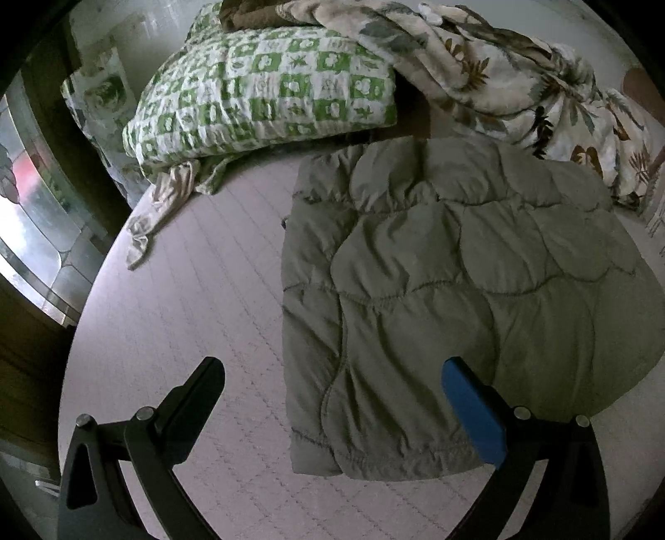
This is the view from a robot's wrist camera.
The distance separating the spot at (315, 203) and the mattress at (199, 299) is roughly 18.3 cm.
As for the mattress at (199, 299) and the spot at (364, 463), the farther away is the mattress at (199, 299).
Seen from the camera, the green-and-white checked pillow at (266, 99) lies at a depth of 27.8 cm.
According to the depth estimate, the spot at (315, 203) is 21.5 cm from the camera.
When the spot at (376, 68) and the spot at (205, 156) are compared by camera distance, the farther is the spot at (205, 156).
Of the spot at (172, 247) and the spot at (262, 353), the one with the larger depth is the spot at (172, 247).
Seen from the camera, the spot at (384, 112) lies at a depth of 28.2 cm.
